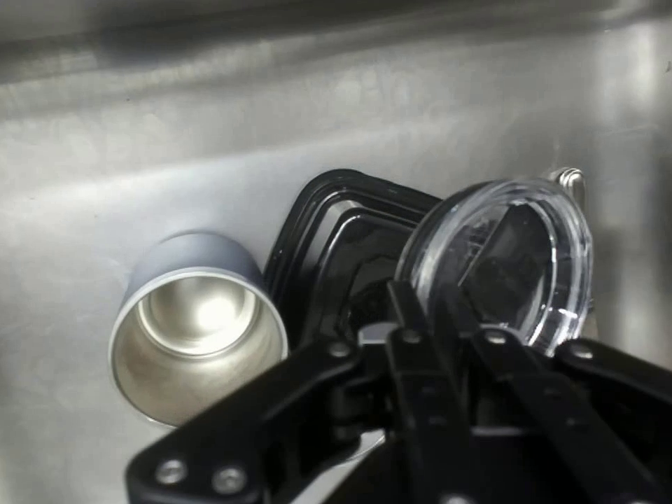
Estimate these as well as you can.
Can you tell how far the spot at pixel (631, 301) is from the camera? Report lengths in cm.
About 41.5 centimeters
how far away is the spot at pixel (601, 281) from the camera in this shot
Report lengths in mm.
About 412 millimeters
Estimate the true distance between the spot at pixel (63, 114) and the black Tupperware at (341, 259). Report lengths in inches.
About 7.3 inches
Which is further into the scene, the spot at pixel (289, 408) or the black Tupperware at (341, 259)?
The black Tupperware at (341, 259)
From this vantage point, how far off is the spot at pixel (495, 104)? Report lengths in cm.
About 36.4 centimeters
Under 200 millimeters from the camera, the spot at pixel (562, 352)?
Yes
